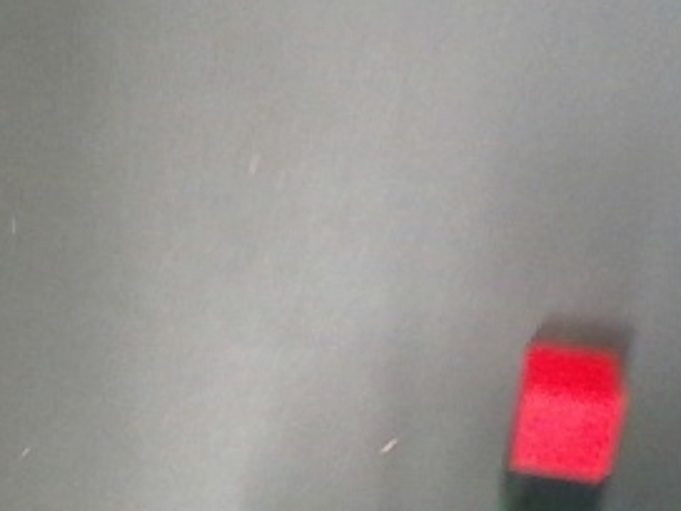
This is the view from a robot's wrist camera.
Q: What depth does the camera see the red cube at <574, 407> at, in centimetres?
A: 34.8 cm
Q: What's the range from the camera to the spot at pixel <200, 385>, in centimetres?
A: 40.4 cm
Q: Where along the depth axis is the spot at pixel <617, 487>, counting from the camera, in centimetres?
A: 39.9 cm
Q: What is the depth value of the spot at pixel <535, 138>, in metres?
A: 0.348 m
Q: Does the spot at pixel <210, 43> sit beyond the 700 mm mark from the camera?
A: No
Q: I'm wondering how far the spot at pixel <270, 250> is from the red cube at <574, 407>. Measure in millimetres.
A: 128 mm
